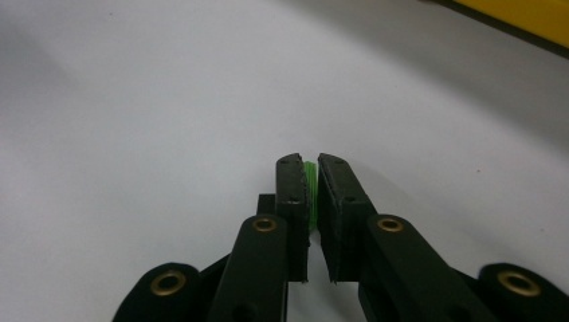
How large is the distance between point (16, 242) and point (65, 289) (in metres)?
0.030

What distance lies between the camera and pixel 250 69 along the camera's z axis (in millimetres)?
147

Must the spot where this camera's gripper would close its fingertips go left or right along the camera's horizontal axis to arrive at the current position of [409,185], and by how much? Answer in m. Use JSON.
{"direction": "right", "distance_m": 0.040}

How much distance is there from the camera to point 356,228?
0.073 m

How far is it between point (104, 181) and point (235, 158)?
0.056 meters

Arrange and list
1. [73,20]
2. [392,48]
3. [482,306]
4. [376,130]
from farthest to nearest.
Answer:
[73,20], [392,48], [376,130], [482,306]

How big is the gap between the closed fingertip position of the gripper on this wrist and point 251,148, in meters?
0.029

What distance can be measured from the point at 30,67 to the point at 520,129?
0.242 metres

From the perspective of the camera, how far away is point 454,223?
10.6cm

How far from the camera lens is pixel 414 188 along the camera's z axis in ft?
0.370

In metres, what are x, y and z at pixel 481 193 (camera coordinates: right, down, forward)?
(0.075, 0.013, 0.110)

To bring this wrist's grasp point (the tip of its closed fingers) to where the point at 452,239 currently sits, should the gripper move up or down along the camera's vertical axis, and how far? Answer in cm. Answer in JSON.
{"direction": "down", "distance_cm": 2.2}

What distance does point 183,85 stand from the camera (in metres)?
0.145

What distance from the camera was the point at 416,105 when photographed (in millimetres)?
131

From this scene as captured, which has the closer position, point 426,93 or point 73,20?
point 426,93

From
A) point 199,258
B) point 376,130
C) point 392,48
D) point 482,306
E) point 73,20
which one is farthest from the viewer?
point 73,20

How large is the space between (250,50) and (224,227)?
94mm

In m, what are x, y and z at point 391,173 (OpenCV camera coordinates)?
(0.043, 0.005, 0.116)

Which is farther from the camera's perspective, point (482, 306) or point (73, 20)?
point (73, 20)

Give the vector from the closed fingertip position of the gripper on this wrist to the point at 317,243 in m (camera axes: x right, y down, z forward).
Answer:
(0.001, 0.019, -0.024)

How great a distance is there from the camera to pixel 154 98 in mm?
142

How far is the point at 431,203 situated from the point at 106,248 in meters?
0.123

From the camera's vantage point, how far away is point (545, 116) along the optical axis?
0.124 metres

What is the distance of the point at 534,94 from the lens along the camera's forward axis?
0.130 meters

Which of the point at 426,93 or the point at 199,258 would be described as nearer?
the point at 199,258

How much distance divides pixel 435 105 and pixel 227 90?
0.096 meters

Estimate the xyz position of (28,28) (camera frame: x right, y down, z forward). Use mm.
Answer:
(-151, -78, 172)
